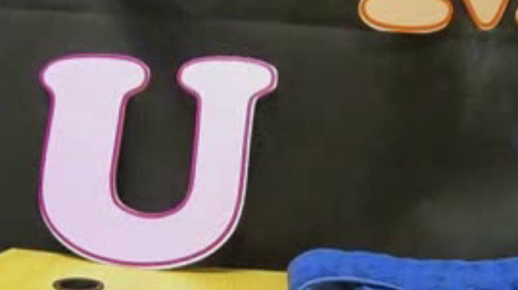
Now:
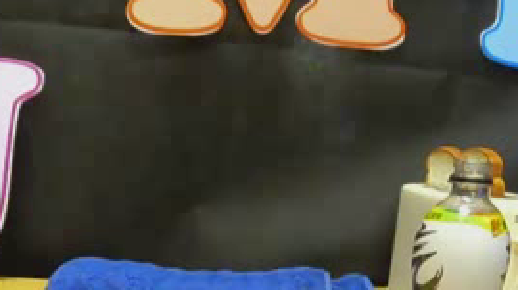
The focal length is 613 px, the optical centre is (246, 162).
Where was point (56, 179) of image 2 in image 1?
[286, 173]
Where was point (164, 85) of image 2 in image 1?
[394, 81]
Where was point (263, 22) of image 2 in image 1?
[486, 19]
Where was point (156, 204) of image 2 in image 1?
[388, 198]
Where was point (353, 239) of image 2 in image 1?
out of view
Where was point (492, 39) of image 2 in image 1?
out of view
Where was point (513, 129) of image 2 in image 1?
out of view
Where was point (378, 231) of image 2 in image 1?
out of view
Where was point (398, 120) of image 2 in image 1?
out of view
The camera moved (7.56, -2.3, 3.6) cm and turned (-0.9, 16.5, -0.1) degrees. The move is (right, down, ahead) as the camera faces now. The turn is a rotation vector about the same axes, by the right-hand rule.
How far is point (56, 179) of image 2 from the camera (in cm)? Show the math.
Same point in image 1: (286, 173)
Lens distortion: too large to triangulate
Depth by eye ≈ 81.6 cm
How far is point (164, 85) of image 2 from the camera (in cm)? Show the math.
Same point in image 1: (394, 81)
Lens distortion: too large to triangulate
Depth by eye ≈ 82.5 cm
